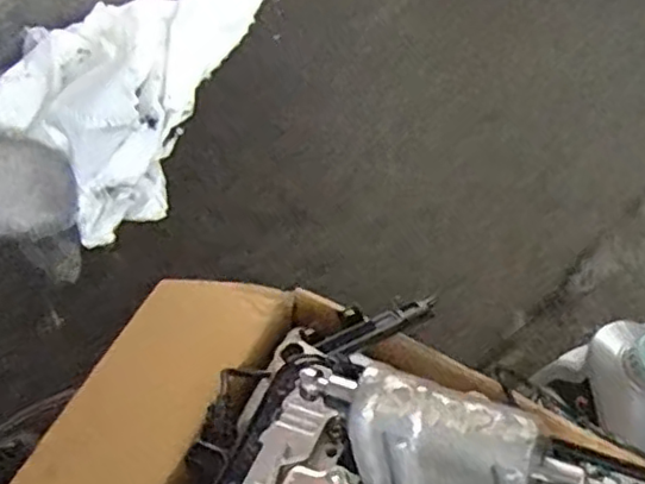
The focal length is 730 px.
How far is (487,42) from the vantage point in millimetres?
1029

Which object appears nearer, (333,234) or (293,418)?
(293,418)

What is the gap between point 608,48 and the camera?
103.8 cm

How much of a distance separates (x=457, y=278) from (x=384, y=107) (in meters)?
0.256

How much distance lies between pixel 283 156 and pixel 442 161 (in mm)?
195

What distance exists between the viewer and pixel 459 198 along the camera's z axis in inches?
34.51

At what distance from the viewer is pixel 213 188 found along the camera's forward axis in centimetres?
82.8

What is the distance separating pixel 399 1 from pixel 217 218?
43.7cm

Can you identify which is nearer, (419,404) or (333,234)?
(419,404)

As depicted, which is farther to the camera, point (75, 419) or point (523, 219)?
point (523, 219)

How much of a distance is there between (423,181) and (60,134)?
72.1cm

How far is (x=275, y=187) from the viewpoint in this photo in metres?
0.867

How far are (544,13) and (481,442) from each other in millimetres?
932

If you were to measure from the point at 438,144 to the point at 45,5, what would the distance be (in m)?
0.746

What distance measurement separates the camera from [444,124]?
946 millimetres

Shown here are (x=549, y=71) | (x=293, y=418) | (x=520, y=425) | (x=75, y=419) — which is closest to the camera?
(x=520, y=425)

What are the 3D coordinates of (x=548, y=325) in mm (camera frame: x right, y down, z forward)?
(233, 87, 795)

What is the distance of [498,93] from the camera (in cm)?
98.7

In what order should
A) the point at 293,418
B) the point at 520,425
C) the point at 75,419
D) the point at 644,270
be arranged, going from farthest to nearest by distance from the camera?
the point at 644,270 → the point at 75,419 → the point at 293,418 → the point at 520,425

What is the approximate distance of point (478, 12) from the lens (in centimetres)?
106.0

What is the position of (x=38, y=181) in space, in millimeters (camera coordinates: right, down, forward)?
(-76, -16, 189)

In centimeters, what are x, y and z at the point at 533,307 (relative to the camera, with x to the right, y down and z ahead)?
(22.2, 6.9, 80.7)

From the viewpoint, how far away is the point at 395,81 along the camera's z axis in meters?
0.981
